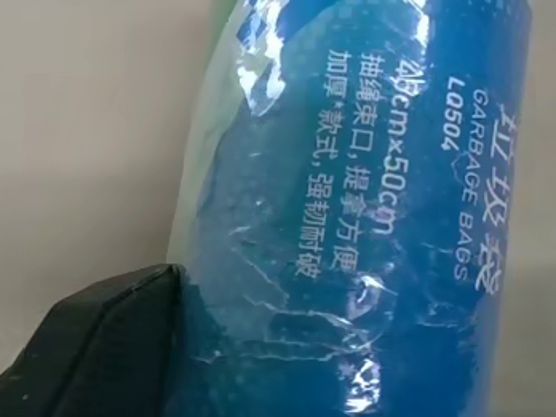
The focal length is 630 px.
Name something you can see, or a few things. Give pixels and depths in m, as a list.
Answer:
- bottle (363,267): 0.079 m

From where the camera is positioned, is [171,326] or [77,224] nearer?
[171,326]

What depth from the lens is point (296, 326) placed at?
78 mm

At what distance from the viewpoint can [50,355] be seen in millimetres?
68

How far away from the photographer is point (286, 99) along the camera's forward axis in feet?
0.277

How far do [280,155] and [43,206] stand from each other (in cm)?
7.0

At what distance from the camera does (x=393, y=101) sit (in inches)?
3.24

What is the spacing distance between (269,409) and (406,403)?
0.017 metres

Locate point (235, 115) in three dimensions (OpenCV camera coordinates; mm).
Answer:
(-6, -13, 88)

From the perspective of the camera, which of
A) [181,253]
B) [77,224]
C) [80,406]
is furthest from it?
[77,224]

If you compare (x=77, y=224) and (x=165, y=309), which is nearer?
(x=165, y=309)

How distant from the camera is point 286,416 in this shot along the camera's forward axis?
7.5 cm

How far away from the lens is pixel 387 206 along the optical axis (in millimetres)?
81

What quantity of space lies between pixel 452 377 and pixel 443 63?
42mm

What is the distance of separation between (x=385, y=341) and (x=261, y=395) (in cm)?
1.7

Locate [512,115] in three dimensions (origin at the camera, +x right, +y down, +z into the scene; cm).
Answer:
(3.5, -1.4, 9.2)

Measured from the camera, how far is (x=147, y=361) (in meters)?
0.081

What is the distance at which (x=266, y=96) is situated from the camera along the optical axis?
86mm
